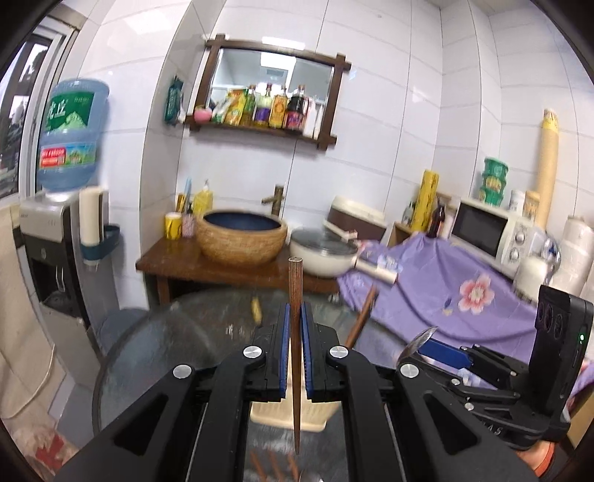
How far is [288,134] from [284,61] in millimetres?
450

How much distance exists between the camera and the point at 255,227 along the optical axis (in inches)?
41.40

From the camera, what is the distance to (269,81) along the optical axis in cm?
92.6

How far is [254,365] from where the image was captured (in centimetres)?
7.2

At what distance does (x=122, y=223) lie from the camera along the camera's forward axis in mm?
690

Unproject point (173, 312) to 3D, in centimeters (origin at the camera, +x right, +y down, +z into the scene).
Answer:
(-32.5, 16.4, 52.1)

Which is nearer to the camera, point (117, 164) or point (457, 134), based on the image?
point (117, 164)

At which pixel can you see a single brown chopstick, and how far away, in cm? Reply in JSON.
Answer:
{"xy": [295, 345], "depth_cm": 11.7}

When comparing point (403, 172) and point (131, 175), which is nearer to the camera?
point (131, 175)

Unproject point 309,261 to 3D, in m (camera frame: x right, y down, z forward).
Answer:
(0.049, 0.046, 0.846)

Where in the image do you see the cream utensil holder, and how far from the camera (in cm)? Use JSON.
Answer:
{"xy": [286, 413], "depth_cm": 29.2}

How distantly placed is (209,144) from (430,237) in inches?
48.08

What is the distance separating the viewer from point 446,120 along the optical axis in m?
1.041

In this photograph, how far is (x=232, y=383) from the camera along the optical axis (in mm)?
61

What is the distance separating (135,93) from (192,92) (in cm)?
42.8

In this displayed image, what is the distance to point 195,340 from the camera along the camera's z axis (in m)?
0.459

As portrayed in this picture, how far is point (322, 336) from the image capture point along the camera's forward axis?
9.1cm

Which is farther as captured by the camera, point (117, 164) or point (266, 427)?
point (117, 164)

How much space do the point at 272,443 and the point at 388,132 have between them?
141.9 centimetres

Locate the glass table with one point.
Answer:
(178, 341)
